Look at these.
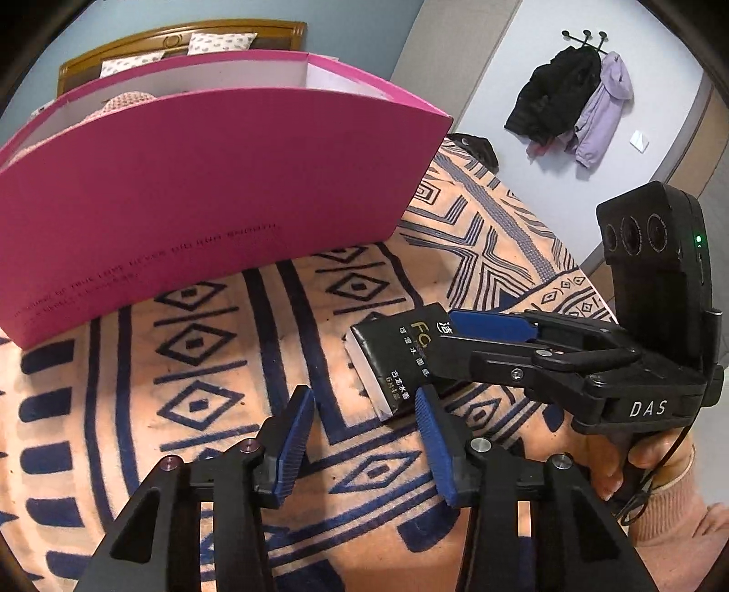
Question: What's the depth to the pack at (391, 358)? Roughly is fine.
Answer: 13 cm

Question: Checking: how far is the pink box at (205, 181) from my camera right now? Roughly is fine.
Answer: 9 cm

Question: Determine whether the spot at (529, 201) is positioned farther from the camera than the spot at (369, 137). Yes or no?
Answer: yes

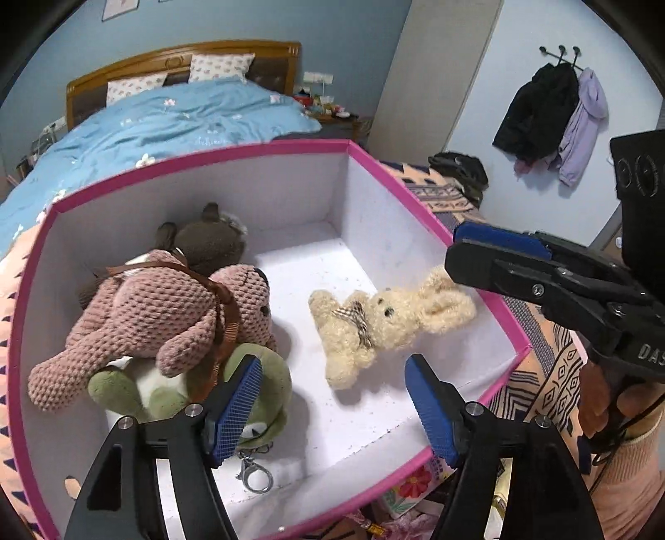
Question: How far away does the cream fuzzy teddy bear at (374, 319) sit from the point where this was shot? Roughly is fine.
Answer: 16 cm

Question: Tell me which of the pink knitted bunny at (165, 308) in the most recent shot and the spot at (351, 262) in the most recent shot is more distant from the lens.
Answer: the spot at (351, 262) in the most recent shot

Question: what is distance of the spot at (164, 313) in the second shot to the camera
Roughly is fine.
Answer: 11 cm

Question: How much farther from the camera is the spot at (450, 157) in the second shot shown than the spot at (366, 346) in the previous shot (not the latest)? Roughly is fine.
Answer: 111 cm

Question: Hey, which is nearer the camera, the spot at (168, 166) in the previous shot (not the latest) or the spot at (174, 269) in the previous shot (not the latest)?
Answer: the spot at (168, 166) in the previous shot (not the latest)

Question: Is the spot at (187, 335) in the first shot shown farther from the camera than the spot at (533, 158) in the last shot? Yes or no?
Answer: no

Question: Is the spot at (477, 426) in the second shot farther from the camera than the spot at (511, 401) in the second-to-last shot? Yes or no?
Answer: no

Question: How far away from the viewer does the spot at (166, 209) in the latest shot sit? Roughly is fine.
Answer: 18 cm

